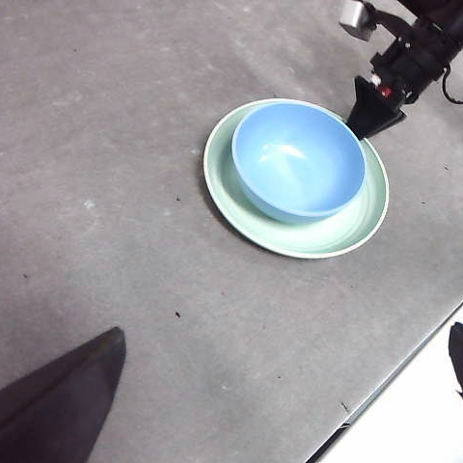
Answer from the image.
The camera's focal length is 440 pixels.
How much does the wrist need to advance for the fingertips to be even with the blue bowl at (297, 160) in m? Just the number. 0.391
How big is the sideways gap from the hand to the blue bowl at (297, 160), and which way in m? right 0.009
